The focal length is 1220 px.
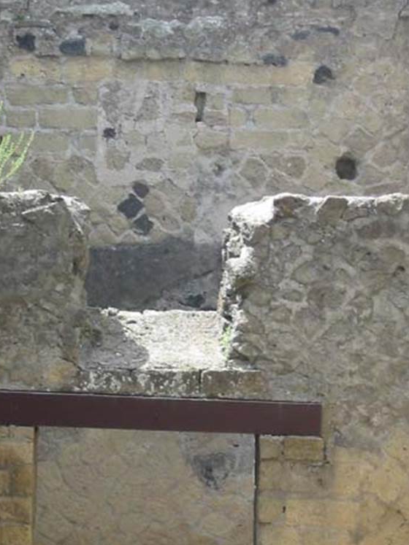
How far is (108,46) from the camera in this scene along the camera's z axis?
7623mm

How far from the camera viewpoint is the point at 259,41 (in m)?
7.66

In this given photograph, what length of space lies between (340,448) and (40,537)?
105 inches

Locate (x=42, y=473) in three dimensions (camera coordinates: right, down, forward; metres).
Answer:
(-0.96, 1.20, 7.29)

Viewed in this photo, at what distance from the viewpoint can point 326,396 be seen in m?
5.22

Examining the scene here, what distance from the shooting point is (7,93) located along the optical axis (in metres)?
7.70

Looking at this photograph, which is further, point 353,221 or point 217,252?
point 217,252

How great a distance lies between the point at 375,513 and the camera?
522cm

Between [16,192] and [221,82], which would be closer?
[16,192]

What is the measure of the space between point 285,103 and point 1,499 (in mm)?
3473

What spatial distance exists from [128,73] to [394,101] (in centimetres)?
169

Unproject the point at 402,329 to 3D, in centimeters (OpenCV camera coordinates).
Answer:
(84, 24, 522)

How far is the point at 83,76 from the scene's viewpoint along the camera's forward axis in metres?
7.65

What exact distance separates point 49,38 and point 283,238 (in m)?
3.02

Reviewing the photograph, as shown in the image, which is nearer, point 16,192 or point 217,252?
point 16,192

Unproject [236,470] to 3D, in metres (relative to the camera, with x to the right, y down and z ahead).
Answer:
(0.19, 1.17, 7.29)

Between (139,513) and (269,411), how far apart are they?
232 cm

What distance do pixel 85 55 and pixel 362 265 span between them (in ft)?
10.2

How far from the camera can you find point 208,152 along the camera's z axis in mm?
7650

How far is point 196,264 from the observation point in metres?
7.56

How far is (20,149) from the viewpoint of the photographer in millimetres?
7694
